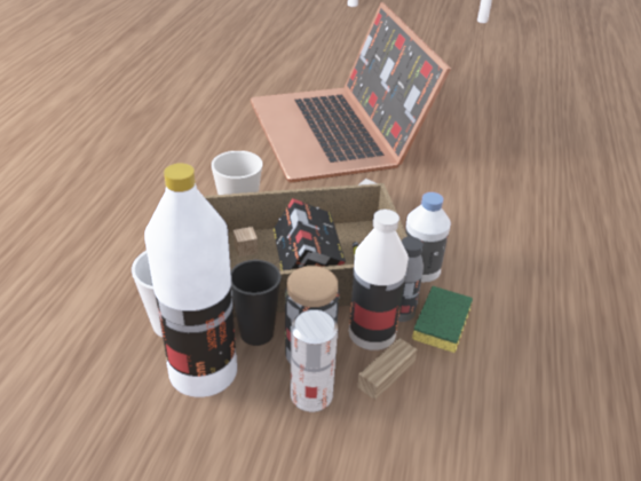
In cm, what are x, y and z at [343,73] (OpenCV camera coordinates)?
(5.6, -39.9, 157.8)

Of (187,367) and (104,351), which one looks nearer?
(187,367)

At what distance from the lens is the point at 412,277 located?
35.12 inches

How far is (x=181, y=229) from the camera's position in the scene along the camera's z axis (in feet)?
2.23

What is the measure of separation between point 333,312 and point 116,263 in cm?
39.8

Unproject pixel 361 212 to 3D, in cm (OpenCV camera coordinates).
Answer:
(6.9, -4.7, 111.0)

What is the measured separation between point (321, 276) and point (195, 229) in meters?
0.19

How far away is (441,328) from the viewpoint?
905 millimetres

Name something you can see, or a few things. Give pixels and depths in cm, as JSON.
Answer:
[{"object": "block", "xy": [245, 242], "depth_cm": 102.5}, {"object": "cup", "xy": [255, 306], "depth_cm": 84.1}, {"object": "can", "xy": [313, 360], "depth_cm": 75.2}]

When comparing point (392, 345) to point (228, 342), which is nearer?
point (228, 342)

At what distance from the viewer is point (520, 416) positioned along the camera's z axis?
0.82 metres

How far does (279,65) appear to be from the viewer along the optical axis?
160.0 cm

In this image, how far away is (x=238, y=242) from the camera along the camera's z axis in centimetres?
102.1

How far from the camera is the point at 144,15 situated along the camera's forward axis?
5.967 ft

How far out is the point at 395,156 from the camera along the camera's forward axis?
4.153 feet

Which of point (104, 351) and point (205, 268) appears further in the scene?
point (104, 351)

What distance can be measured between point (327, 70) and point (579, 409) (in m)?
1.03

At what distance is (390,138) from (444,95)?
11.66 inches
